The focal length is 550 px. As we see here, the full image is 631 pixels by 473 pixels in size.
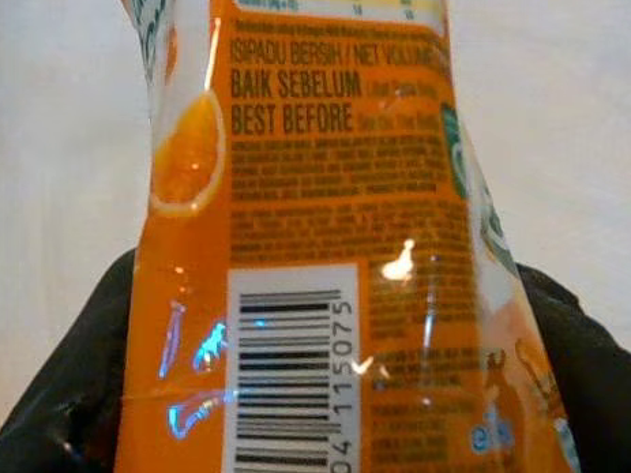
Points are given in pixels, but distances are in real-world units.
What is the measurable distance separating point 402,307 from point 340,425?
0.01 m

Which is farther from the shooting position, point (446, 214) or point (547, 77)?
point (547, 77)

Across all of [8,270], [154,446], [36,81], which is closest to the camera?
[154,446]

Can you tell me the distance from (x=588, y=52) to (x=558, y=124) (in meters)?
0.04

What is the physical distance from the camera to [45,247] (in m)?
0.19

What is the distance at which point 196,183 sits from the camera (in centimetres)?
6.0

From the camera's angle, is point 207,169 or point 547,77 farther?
point 547,77

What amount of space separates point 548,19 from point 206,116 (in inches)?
8.55

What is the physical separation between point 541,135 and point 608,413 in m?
0.16

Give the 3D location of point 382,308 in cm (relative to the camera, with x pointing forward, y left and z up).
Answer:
(5.9, -0.7, -0.8)

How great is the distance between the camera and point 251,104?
2.38 inches

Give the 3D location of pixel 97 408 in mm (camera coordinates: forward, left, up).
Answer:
(60, 24, -19)

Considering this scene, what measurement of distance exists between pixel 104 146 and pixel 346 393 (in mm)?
185

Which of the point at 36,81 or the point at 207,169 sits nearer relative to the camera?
the point at 207,169

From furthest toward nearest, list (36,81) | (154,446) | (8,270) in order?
(36,81) > (8,270) > (154,446)

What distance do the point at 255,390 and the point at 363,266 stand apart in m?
0.02

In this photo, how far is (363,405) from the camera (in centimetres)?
5.7

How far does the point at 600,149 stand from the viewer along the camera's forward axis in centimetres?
19.5

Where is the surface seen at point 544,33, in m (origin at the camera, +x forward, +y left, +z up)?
(0.228, -0.093, 0.083)

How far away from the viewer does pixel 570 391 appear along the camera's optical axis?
6.6 cm

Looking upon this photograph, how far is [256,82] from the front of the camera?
6.1 centimetres

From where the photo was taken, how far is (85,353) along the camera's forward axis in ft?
0.21

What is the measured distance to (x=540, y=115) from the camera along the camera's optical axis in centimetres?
20.5
